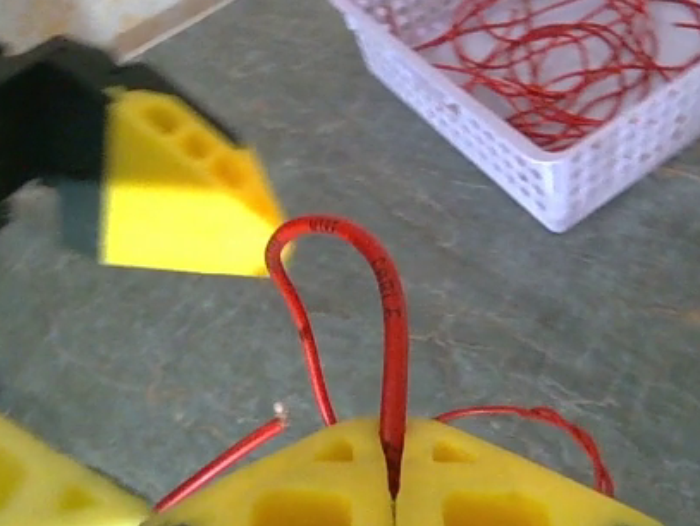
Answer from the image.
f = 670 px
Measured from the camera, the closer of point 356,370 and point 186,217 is point 186,217.
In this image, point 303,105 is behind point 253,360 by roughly 12.9 cm.
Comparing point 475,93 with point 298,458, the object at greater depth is point 475,93.
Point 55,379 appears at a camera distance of 45.9 cm.
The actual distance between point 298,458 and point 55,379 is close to 42.4 cm.
